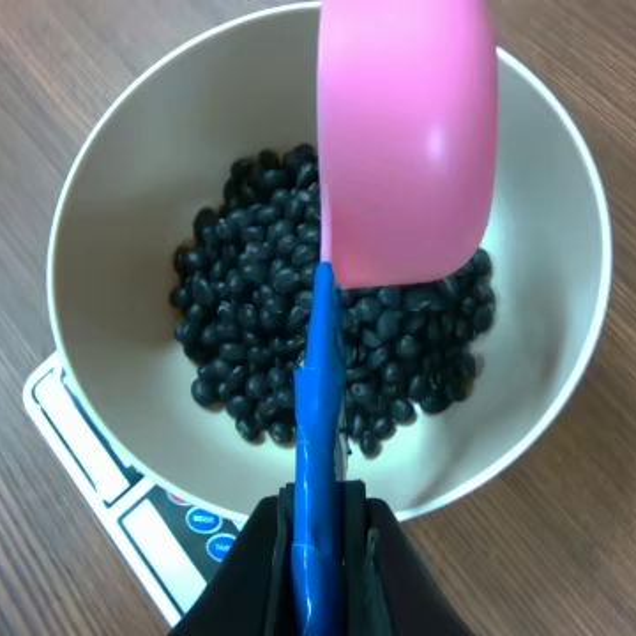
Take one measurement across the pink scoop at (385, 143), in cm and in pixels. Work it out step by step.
Actual span ≈ 3.3 cm
Endpoints: (318, 143), (495, 143)
Span in pixels = 495 - 318 = 177 px
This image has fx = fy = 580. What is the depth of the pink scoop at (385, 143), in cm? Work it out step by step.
Distance from the camera = focal length · actual span / span in pixels = 580 · 3.3 / 177 = 10.8 cm
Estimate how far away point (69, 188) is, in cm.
18.3
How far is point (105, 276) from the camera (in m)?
0.20
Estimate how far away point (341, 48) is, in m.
0.11
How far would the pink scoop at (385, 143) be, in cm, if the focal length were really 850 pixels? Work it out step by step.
Distance from the camera = focal length · actual span / span in pixels = 850 · 3.3 / 177 = 15.8 cm
